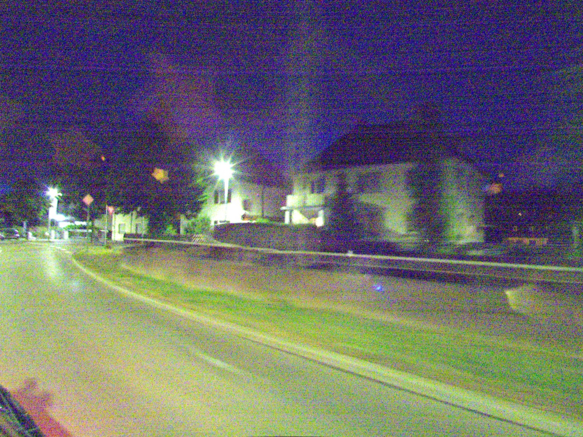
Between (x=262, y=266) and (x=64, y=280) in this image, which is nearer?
(x=262, y=266)

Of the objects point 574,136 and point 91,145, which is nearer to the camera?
point 574,136

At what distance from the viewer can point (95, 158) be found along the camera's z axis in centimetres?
3458

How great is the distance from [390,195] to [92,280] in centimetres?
1889

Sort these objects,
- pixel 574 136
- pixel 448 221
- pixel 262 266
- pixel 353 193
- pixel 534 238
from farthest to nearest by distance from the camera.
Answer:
pixel 534 238 → pixel 353 193 → pixel 448 221 → pixel 262 266 → pixel 574 136

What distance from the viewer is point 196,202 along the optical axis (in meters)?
20.9

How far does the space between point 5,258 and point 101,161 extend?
1775cm

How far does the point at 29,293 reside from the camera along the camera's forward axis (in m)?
8.34

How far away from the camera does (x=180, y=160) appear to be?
19.9 metres

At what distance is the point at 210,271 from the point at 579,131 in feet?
21.5

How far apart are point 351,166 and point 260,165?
1395 centimetres

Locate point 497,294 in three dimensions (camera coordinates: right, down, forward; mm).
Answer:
(6725, 2415, 11897)

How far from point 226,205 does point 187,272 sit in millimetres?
26645

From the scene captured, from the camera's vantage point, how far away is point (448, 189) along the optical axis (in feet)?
43.3

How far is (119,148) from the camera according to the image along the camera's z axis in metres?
20.2

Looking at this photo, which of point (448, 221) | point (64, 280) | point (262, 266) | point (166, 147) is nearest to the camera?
point (262, 266)

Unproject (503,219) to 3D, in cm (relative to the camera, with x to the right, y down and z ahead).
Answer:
(4644, 20, 7961)

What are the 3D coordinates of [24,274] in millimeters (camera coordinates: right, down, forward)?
(-8573, 1763, 11685)

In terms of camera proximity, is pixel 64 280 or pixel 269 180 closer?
pixel 64 280

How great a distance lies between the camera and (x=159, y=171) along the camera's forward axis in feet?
63.0

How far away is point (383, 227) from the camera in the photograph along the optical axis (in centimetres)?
2458

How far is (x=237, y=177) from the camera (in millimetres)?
35024

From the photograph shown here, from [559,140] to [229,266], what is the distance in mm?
5806
